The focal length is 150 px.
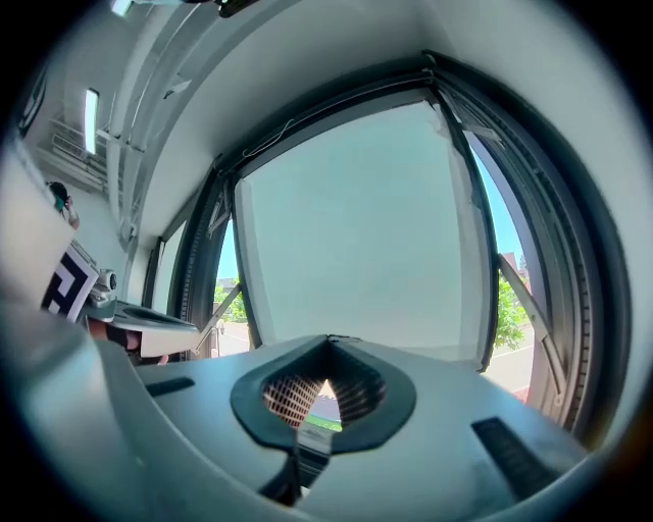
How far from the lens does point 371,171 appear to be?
384 mm

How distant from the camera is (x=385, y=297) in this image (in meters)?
0.386

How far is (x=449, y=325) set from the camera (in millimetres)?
314

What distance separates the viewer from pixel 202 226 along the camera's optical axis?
1.515ft

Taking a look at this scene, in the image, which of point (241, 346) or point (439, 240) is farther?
point (241, 346)

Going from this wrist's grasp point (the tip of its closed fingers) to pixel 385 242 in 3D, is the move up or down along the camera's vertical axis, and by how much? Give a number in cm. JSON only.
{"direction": "up", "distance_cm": 8.9}

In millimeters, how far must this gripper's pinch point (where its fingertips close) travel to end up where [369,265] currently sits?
319

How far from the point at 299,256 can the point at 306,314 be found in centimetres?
19.4

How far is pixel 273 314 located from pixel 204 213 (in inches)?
18.30

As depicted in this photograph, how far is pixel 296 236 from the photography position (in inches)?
19.44

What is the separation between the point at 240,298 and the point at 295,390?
605mm

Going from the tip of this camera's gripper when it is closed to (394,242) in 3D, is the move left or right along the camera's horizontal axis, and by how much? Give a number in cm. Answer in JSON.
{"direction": "right", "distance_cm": 17.7}

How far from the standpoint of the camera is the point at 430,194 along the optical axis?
0.323 metres

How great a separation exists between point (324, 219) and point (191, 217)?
49.1 centimetres

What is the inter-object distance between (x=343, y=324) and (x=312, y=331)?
0.118 meters

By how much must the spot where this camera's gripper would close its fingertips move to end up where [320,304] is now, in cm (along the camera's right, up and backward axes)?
(-1.2, -9.6, -36.0)

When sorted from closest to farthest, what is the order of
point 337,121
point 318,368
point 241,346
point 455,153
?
1. point 318,368
2. point 455,153
3. point 337,121
4. point 241,346

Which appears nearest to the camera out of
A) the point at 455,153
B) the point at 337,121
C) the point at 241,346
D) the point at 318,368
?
the point at 318,368

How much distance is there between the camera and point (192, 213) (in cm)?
45.4

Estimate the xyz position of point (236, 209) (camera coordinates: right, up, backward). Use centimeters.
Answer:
(-37.6, 19.5, -57.3)

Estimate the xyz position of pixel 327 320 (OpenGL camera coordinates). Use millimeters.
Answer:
(0, -201, -460)

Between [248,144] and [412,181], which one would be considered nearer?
[412,181]

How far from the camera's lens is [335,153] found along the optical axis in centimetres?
42.5

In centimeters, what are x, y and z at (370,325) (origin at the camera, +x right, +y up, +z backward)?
(12.4, -19.6, -40.5)

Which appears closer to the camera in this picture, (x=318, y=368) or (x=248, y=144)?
(x=318, y=368)

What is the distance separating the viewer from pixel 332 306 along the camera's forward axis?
1.479ft

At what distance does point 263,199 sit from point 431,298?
2.085 ft
